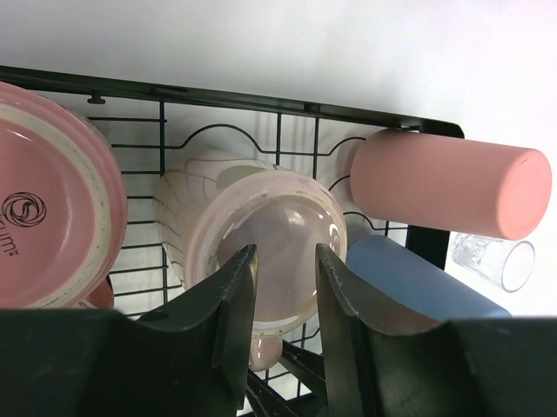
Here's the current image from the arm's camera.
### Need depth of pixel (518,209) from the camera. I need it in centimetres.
21.5

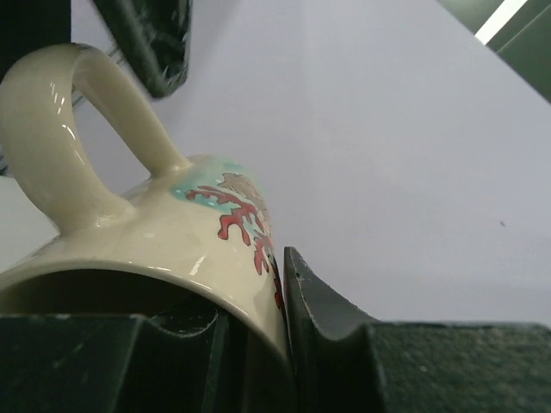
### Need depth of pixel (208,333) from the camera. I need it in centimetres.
6.4

